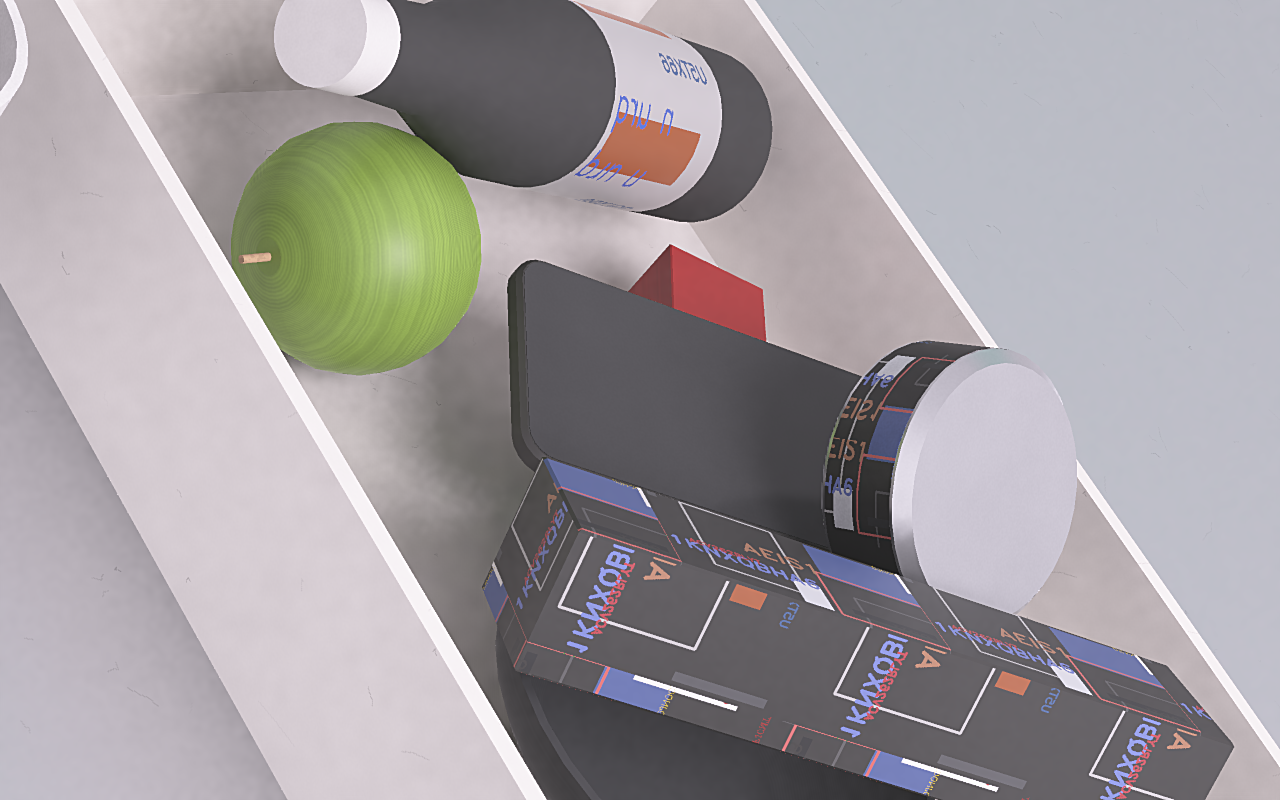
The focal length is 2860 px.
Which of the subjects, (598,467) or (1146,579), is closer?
(598,467)

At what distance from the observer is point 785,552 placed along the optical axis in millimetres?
784

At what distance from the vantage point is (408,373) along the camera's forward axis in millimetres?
881

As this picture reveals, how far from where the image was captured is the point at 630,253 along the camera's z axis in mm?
990

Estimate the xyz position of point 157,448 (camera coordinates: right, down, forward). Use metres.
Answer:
(-0.130, 0.013, 0.769)

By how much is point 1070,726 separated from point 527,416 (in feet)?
0.580

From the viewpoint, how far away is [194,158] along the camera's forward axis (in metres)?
0.887

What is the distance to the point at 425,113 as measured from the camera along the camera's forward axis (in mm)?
817

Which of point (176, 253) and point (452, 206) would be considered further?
point (452, 206)

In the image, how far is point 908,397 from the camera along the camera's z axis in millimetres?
825

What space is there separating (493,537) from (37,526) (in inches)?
5.97

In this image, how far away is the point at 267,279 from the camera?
32.26 inches

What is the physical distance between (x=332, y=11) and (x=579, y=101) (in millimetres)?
99

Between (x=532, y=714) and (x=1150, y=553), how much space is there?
0.379m

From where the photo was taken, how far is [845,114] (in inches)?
44.97

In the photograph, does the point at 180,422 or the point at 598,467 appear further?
the point at 598,467

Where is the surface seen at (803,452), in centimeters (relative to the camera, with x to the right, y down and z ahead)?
(5.0, 1.6, 88.1)
